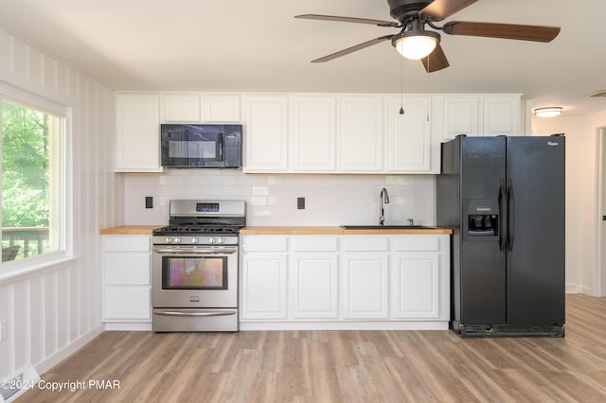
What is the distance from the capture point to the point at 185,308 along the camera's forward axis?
3.66 metres

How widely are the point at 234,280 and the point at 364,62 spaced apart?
211 centimetres

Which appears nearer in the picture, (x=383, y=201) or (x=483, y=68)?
(x=483, y=68)

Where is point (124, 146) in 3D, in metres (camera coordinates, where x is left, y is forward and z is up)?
(1.70, 3.96, 0.53)

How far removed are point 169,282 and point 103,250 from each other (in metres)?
0.66

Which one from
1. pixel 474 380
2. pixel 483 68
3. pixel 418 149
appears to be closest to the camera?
pixel 474 380

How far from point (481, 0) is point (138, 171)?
10.4 ft

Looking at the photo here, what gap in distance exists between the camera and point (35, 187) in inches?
113

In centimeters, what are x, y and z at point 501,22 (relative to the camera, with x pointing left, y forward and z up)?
(-114, 239, 103)

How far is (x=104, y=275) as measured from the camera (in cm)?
367

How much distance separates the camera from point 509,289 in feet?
11.6

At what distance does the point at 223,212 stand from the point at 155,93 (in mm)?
1317

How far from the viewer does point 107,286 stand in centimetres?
367

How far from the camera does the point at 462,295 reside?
3566 millimetres

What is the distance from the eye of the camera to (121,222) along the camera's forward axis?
4.16 meters

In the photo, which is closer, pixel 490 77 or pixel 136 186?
pixel 490 77

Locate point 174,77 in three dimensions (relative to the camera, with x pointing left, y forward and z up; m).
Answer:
(1.08, 3.49, 1.05)

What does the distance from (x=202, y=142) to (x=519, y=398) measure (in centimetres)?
318

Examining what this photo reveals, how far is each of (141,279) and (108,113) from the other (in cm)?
155

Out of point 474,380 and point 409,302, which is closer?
point 474,380

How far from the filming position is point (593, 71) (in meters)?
3.29

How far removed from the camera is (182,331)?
3.66 metres

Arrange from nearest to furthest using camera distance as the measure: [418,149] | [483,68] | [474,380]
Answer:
1. [474,380]
2. [483,68]
3. [418,149]
